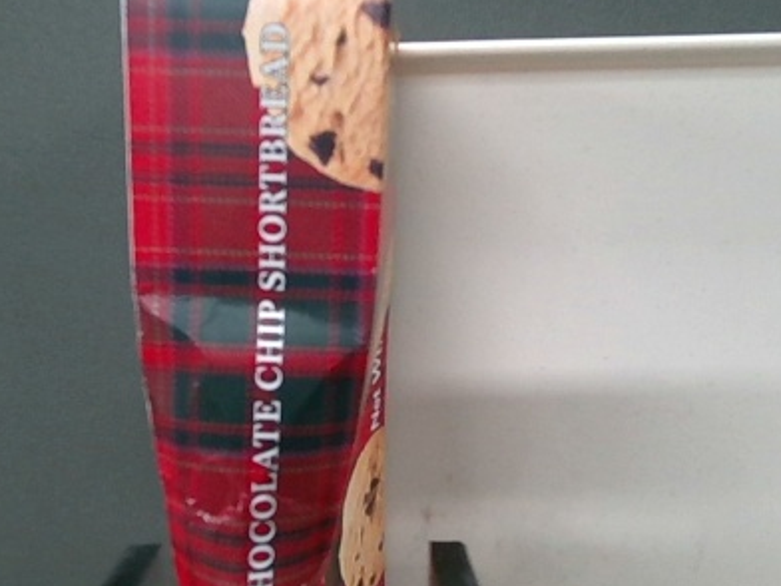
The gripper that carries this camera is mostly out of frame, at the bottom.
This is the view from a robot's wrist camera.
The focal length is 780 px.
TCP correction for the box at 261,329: 0.1 centimeters to the left, 5.7 centimeters up.
